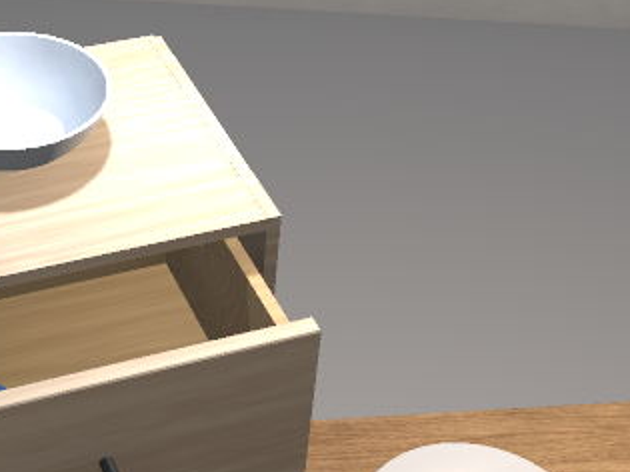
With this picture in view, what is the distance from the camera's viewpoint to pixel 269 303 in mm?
844

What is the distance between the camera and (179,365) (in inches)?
30.29

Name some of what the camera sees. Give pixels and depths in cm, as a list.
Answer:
- bowl [7,99]: 90.7 cm

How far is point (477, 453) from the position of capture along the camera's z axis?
5.258 feet

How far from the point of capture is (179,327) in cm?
95.9

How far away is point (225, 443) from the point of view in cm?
82.2

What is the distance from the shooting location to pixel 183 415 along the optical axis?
794 millimetres
